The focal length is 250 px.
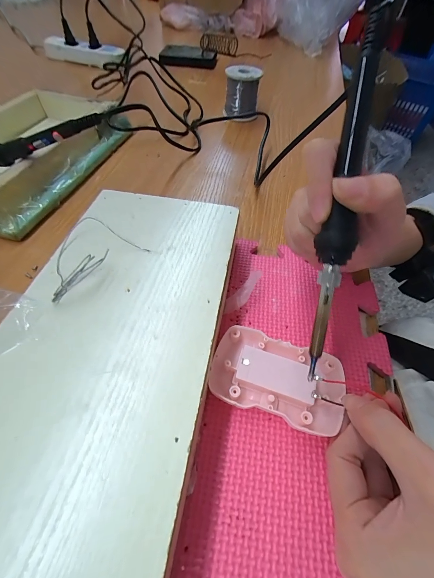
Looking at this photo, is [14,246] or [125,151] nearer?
[14,246]

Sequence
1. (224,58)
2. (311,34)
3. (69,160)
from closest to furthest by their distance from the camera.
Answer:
(69,160)
(224,58)
(311,34)

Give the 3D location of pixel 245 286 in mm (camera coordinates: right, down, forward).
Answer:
(25, -2, 226)

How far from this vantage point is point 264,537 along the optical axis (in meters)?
0.138

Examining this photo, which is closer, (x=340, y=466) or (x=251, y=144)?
(x=340, y=466)

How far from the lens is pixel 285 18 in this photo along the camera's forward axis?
0.781 metres

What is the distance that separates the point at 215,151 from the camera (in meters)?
0.383

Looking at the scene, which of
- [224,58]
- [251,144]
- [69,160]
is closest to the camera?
[69,160]

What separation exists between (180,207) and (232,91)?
0.326m

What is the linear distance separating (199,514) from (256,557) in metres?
0.035

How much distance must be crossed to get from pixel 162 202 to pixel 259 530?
0.804 feet

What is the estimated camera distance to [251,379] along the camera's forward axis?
17.2cm

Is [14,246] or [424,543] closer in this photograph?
[424,543]

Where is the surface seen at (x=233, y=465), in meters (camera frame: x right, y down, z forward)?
(0.010, 0.109, 0.156)

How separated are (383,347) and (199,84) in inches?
25.20

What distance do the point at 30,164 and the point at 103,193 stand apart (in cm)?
11.6

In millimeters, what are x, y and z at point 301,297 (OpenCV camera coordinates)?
(77, 8, 229)

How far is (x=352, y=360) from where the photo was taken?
0.196 m

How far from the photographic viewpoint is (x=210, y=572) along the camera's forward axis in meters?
0.130

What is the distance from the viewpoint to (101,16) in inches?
20.37

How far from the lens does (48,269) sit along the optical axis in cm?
18.5

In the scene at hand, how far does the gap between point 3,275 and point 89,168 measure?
0.173m

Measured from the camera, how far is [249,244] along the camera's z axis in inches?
10.52
